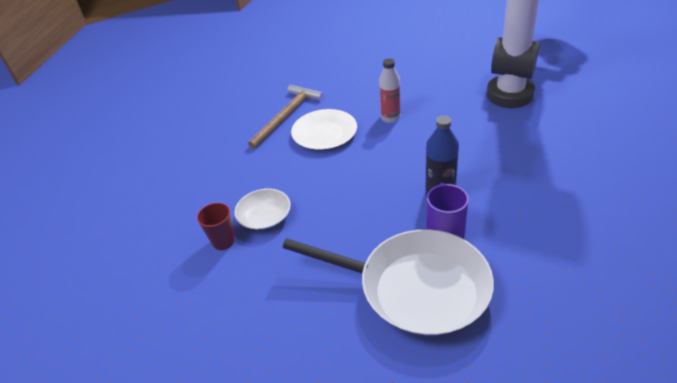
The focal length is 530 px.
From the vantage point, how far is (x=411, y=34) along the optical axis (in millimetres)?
1773

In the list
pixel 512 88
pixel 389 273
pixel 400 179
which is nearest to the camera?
pixel 389 273

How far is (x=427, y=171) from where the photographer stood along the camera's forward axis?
3.766ft

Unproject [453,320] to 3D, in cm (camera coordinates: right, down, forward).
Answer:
(20.8, 23.4, 96.0)

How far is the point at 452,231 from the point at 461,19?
3.380 feet

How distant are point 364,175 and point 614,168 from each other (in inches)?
22.54

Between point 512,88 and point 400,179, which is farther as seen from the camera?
point 512,88

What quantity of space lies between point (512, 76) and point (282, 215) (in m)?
0.702

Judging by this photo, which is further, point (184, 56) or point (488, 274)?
point (184, 56)

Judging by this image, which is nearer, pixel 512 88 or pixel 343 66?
pixel 512 88

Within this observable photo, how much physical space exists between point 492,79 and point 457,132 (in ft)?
0.729

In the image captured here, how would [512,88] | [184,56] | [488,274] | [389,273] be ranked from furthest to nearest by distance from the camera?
[184,56] → [512,88] → [389,273] → [488,274]

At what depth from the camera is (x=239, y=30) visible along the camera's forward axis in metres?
1.920

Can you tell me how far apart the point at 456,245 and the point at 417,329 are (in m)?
0.194

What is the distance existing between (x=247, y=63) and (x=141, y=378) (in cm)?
109.8

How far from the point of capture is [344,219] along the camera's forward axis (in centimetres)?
117.8

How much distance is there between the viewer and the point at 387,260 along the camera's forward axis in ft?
3.484

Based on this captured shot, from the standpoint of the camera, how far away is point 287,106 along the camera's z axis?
148.3 cm

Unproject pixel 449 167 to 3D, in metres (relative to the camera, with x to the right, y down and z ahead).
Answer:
(0.234, -0.051, 1.114)

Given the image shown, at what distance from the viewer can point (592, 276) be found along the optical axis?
1005 millimetres

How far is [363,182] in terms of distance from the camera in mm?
1260

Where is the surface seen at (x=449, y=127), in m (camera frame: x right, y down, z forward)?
(0.223, -0.130, 1.069)

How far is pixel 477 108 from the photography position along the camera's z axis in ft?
4.697
